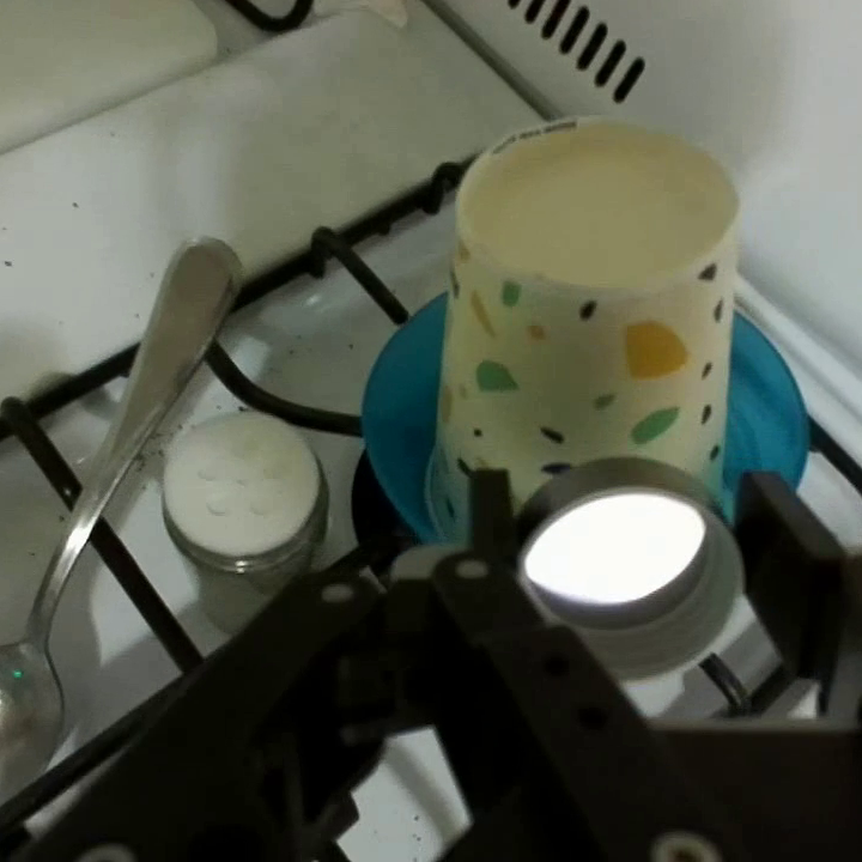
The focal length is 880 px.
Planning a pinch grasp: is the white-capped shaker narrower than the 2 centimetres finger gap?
No.

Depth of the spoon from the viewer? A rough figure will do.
25 centimetres.

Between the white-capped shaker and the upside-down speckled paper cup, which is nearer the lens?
The upside-down speckled paper cup.

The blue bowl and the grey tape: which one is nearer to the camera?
The grey tape.

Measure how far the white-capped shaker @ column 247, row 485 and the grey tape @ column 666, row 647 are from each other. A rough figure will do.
11 centimetres.

